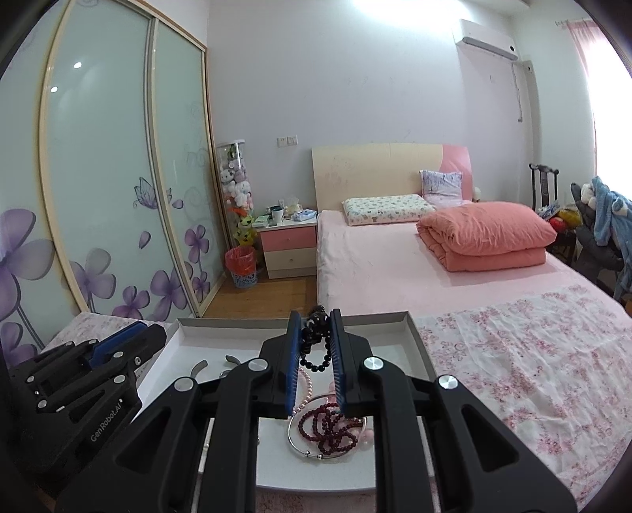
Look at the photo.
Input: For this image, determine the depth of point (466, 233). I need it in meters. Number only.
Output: 0.9
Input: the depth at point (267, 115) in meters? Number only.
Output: 1.8
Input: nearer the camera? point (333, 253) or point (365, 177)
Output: point (333, 253)
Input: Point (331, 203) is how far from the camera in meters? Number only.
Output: 2.0
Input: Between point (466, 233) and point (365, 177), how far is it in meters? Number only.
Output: 1.2
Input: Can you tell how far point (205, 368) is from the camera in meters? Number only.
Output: 0.3
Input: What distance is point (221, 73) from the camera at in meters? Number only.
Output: 1.7
